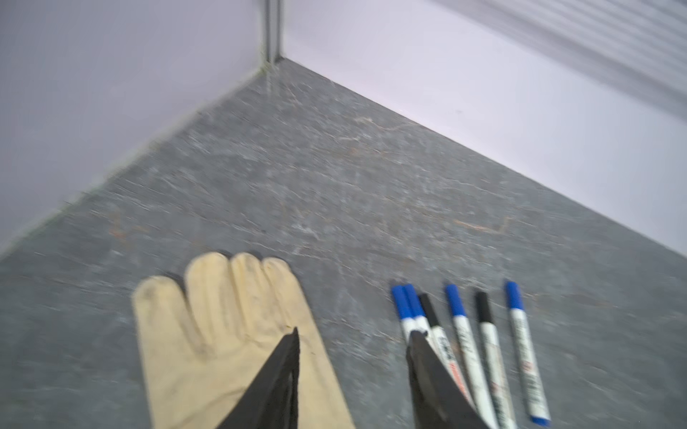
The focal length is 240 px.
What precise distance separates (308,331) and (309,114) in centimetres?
32.4

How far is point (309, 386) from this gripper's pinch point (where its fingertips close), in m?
0.145

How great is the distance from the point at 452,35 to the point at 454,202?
0.260 meters

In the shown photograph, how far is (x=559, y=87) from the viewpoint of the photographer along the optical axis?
1.282 ft

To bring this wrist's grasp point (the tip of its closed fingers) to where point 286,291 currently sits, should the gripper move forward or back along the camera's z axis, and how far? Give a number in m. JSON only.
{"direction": "forward", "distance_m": 0.146}

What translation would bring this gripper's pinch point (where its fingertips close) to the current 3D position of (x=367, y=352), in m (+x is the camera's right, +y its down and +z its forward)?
(0.020, 0.080, 0.144)

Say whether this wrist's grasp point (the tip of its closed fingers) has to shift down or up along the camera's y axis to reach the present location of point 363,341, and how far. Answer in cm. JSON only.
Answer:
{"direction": "down", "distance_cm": 7.2}

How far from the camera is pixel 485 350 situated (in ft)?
0.877

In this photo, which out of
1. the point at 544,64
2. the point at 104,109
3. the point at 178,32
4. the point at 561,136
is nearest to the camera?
the point at 104,109

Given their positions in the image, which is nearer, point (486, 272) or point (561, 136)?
point (486, 272)

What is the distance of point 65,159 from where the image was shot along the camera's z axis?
0.243 metres

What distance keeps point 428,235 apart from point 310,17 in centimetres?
43.1

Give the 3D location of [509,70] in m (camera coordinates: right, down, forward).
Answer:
(0.268, -0.218, 0.401)

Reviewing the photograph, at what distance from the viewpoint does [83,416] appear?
17.2 centimetres

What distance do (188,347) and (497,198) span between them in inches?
18.26

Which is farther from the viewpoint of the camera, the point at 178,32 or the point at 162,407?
the point at 178,32

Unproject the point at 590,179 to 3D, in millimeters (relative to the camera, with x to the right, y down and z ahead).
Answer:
(450, -54, 448)

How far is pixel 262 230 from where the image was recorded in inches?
11.02

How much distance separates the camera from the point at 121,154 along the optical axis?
28.9 centimetres

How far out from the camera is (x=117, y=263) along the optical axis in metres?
0.227

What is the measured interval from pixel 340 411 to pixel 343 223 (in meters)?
0.180

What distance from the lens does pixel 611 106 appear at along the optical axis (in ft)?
1.254

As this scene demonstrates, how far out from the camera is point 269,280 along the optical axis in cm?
24.2

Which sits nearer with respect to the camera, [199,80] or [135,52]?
[135,52]

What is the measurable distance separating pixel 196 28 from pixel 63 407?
39.2cm

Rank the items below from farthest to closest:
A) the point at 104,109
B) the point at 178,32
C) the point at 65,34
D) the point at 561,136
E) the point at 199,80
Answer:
the point at 561,136, the point at 199,80, the point at 178,32, the point at 104,109, the point at 65,34

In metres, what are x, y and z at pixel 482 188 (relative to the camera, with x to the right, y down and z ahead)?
(0.235, -0.036, 0.423)
